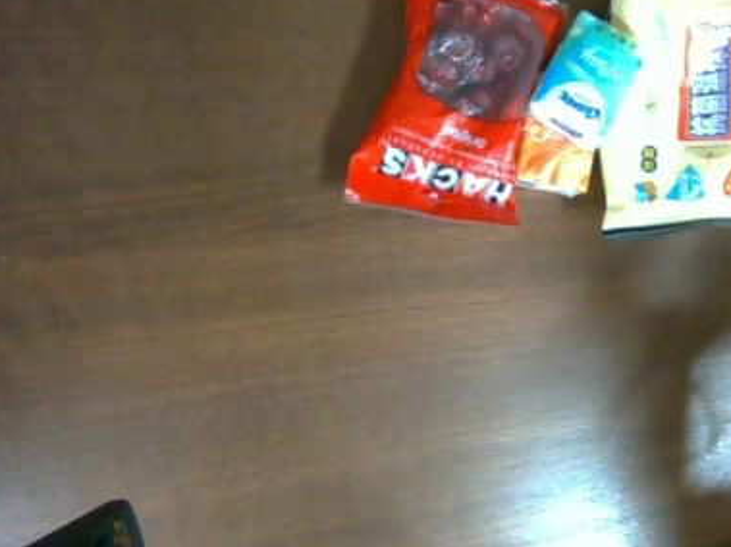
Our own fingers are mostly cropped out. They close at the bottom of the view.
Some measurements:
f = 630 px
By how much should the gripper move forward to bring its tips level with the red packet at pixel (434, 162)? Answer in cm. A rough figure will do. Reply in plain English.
The approach-axis offset between the TCP and the red packet at pixel (434, 162) is 33 centimeters.
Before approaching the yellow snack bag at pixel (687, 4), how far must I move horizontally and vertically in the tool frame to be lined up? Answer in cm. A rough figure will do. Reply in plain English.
The sideways and vertical offset from the gripper's axis to the yellow snack bag at pixel (687, 4) is 15 centimeters right and 7 centimeters up.
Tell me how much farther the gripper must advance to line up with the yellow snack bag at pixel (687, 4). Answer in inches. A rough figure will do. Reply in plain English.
Depth-wise, along the approach, the yellow snack bag at pixel (687, 4) lies in front of the fingers by 16 inches.
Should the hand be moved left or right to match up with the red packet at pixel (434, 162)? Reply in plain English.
In this image, the red packet at pixel (434, 162) sits on the gripper's left.
